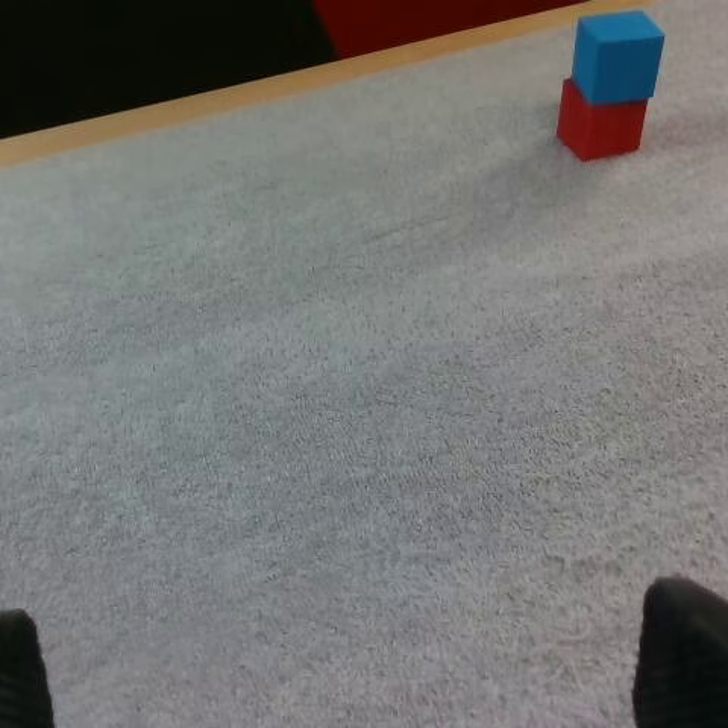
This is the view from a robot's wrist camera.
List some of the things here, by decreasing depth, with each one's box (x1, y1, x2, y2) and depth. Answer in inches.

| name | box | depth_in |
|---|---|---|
| red cube | [557, 79, 648, 161] | 22.7 |
| blue cube | [572, 11, 664, 105] | 21.5 |

